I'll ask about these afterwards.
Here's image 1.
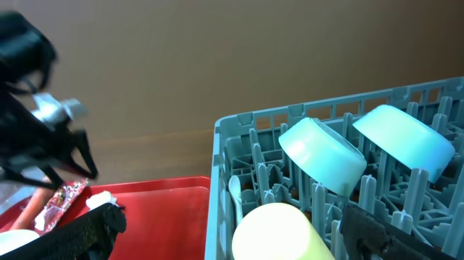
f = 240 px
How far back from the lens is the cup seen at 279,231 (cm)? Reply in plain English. It's about 15.3cm away.
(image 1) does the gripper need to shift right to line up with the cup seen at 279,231 Yep
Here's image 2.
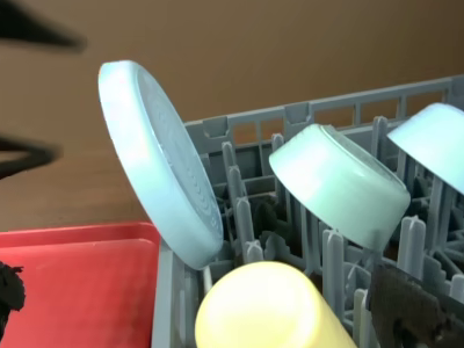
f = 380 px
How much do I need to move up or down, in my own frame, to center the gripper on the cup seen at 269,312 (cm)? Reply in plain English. Just 5.4cm down.
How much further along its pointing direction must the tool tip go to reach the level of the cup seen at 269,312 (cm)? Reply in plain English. About 3.8cm, forward only.
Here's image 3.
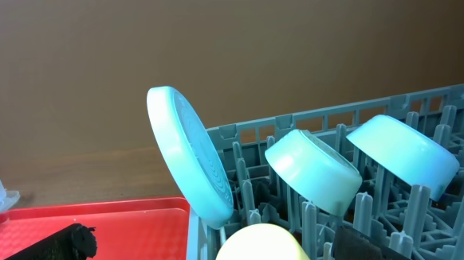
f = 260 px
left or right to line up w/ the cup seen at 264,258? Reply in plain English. Easy: right.
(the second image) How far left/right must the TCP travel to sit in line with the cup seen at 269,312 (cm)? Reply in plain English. That's 3.2cm to the right.
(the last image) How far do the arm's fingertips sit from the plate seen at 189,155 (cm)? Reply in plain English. The fingertips are 10.2cm from the plate seen at 189,155.
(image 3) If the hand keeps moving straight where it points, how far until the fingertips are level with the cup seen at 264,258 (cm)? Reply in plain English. 3.8cm ahead.
